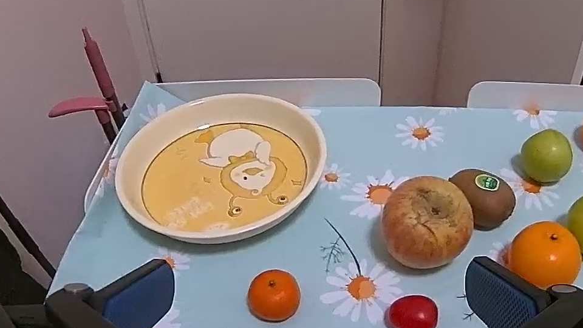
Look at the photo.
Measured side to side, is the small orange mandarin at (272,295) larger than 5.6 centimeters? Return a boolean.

False

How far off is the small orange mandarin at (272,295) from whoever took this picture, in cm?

About 31.0 centimeters

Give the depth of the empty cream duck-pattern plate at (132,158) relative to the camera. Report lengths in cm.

About 42.5 centimeters

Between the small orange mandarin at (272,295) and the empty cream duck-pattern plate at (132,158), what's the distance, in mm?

About 215 millimeters

